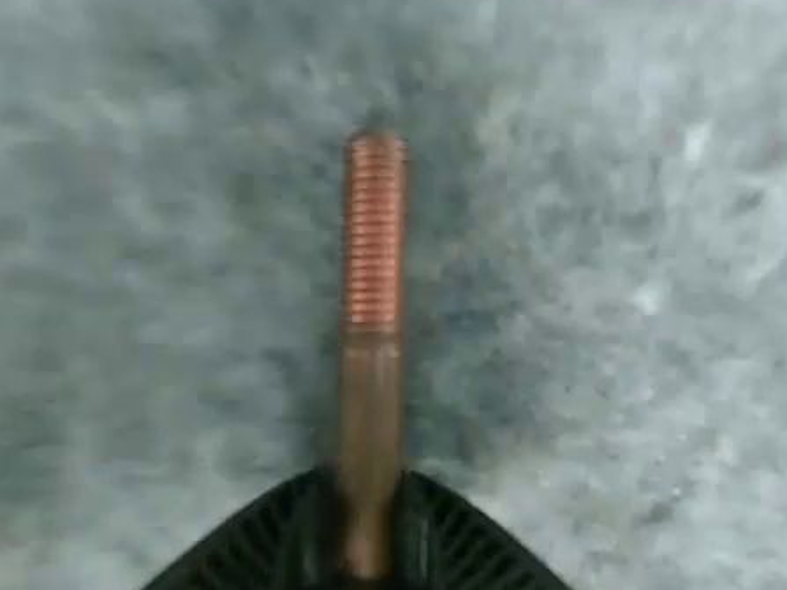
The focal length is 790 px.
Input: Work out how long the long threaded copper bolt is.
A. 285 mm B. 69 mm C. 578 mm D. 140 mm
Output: B
